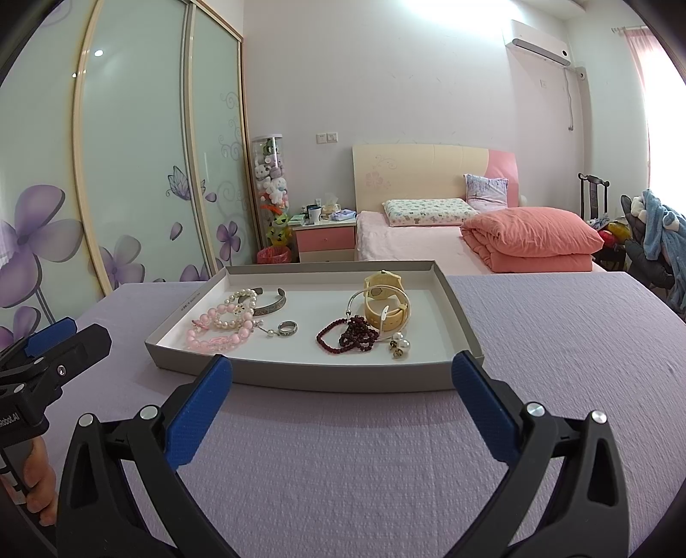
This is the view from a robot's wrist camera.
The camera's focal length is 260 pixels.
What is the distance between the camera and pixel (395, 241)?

roughly 147.8 centimetres

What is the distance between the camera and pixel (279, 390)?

roughly 21.2 centimetres

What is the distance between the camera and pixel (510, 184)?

roughly 190.7 centimetres

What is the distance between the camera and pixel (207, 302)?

roughly 34.5 centimetres

